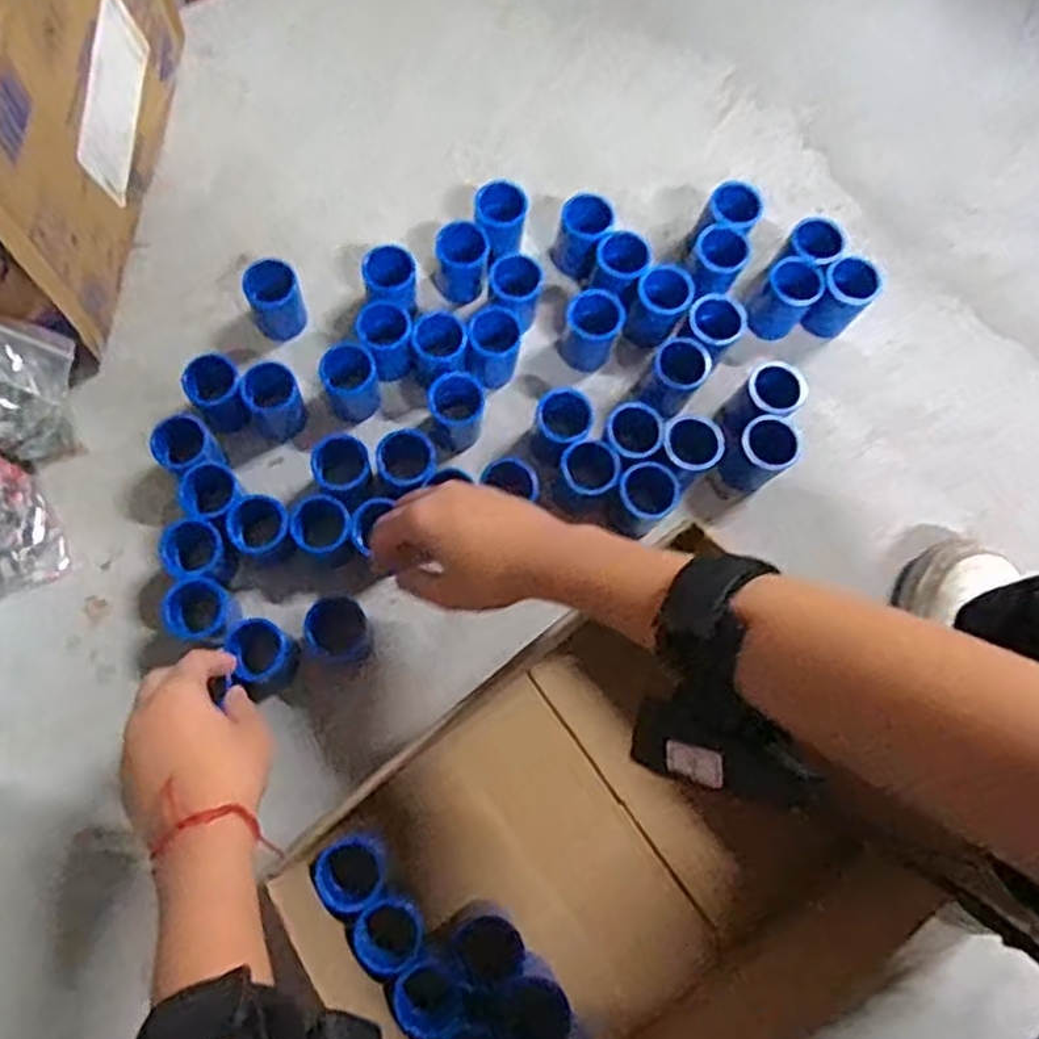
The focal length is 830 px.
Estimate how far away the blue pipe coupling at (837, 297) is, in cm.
61.9
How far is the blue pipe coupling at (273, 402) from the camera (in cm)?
58.5
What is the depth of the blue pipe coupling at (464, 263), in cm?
61.6
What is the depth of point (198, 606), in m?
0.53
